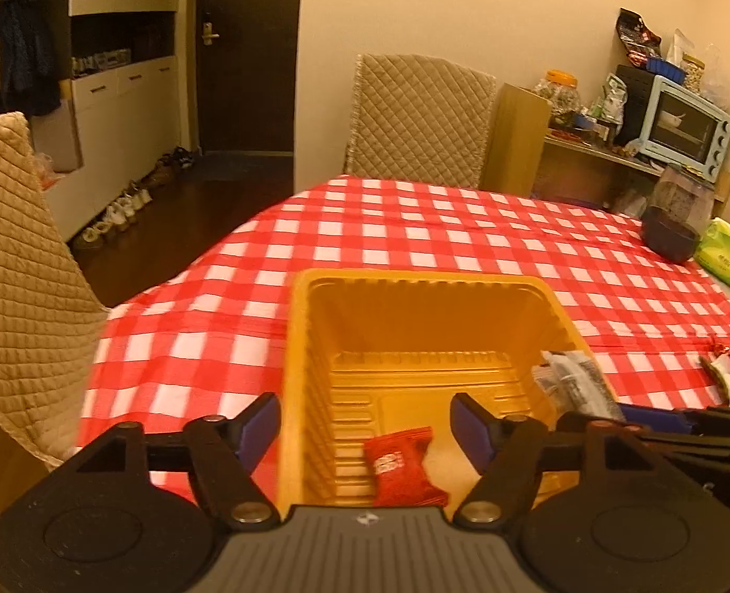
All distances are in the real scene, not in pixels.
The distance separating the spot at (470, 176) and the spot at (201, 300) is roughly 41.3 in.
The camera sees the spot at (544, 345) at a depth of 11.5 in.
The distance of the spot at (281, 464) from the spot at (489, 188) is about 54.4 in.
The estimated depth of the spot at (470, 176) from the camera is 46.9 in.
Measured in 3D, the distance from the spot at (544, 345) to the spot at (426, 145) is 38.8 in.
The depth of the spot at (426, 145) exceeds that of the spot at (201, 300) by 30.9 in.
Of the pair the spot at (489, 188) and the spot at (281, 464), the one farther out is the spot at (489, 188).
Measured from the camera, the spot at (456, 177) is 46.8 in away.
